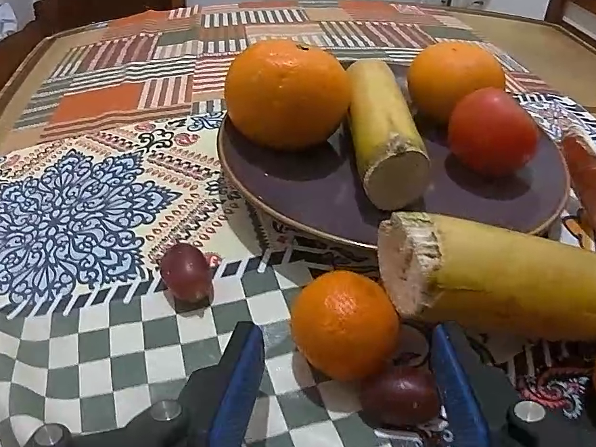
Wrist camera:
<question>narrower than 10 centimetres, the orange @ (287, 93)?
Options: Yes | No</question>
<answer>Yes</answer>
